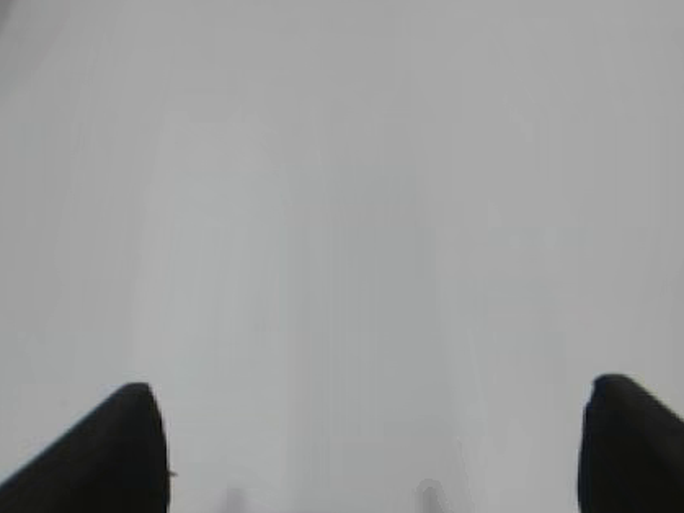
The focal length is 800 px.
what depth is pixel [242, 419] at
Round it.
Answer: The image puts pixel [242, 419] at a depth of 12 in.
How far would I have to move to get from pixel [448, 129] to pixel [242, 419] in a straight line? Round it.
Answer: The vector from pixel [448, 129] to pixel [242, 419] has a length of 7 in.
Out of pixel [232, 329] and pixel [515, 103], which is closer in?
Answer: Pixel [232, 329] and pixel [515, 103] differ in depth, and the closer of them is pixel [232, 329].
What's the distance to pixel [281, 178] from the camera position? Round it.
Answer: The depth at pixel [281, 178] is 15 in.
